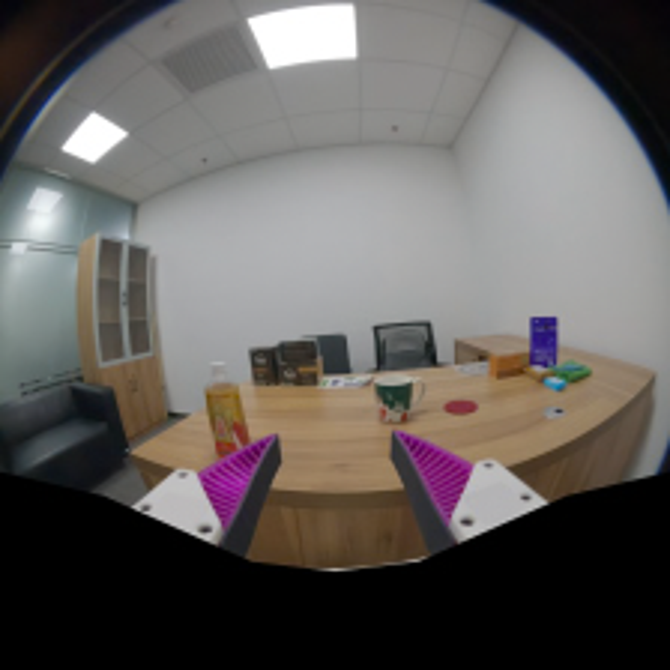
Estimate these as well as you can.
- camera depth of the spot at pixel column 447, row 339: 2.07 m
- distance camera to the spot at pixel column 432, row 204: 1.99 m
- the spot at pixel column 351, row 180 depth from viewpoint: 2.00 m
